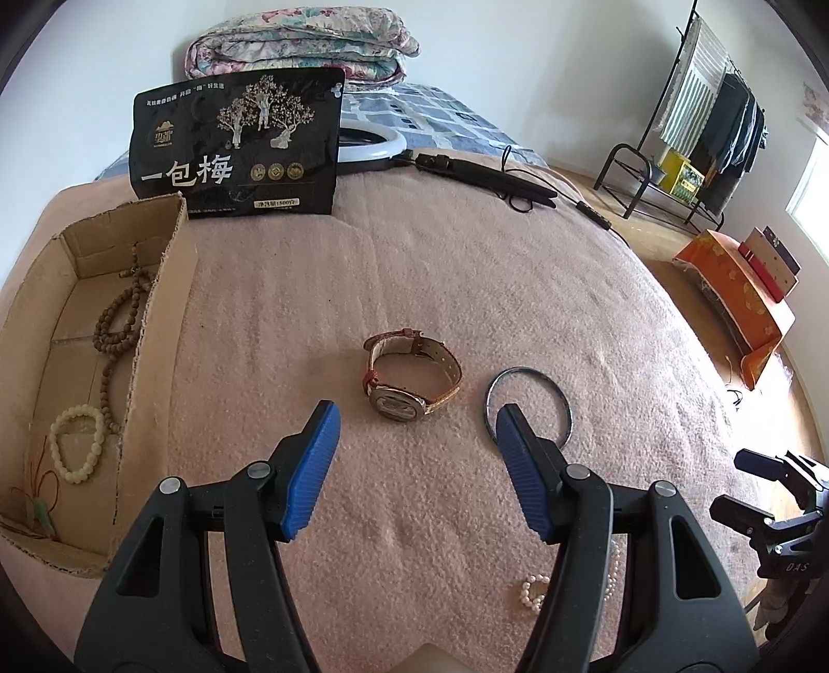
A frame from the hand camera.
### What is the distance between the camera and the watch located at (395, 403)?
About 177 mm from the camera.

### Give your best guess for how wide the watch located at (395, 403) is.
Something like 61 mm.

